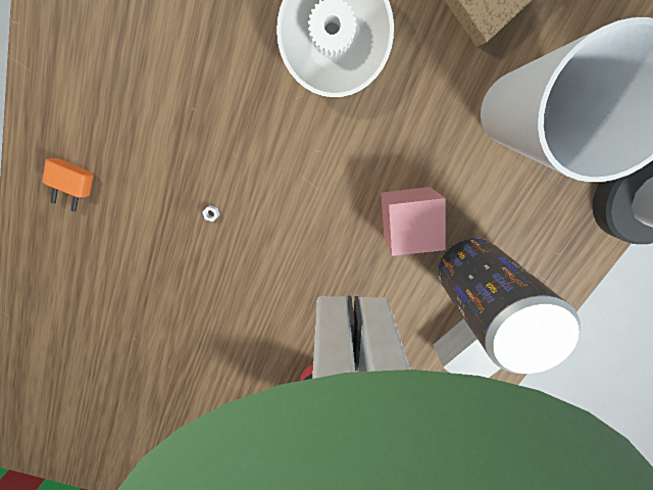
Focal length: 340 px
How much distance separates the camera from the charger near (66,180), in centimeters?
30.5 cm

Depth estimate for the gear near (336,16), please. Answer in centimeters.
25.0 cm

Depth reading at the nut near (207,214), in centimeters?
32.9 cm

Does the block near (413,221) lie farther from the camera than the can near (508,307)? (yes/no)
yes

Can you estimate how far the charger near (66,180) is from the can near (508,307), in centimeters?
38.0 cm

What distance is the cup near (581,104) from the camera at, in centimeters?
26.0 cm

